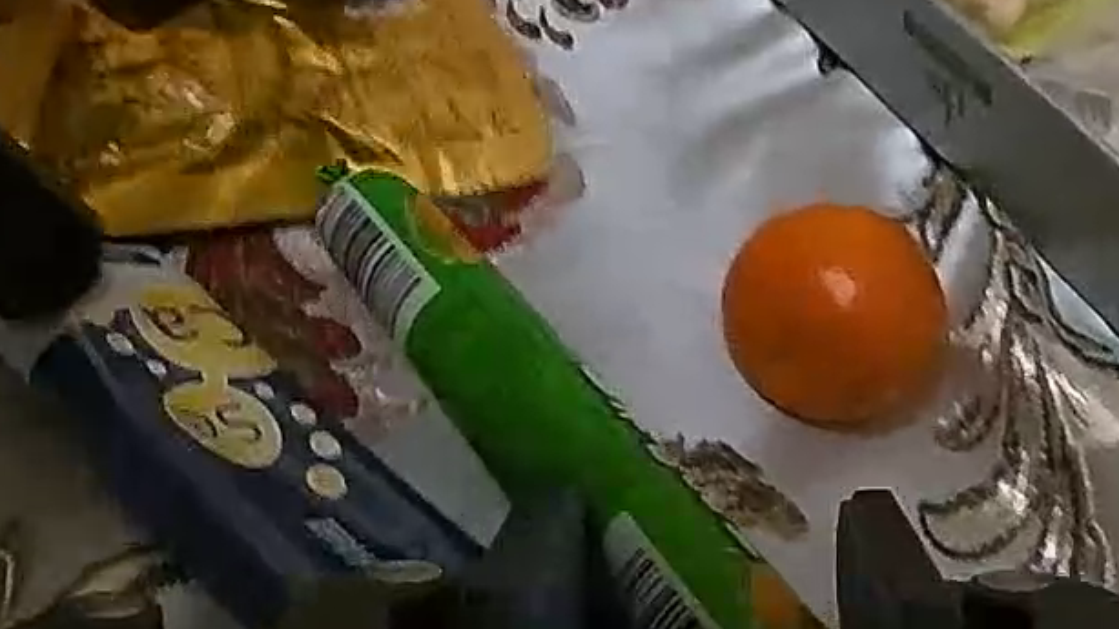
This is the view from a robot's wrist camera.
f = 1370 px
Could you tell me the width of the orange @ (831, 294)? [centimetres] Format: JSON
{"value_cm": 3}
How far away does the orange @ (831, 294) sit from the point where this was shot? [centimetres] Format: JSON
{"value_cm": 19}
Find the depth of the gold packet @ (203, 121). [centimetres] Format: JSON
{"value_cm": 21}
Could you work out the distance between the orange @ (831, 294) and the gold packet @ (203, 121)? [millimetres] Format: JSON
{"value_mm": 104}
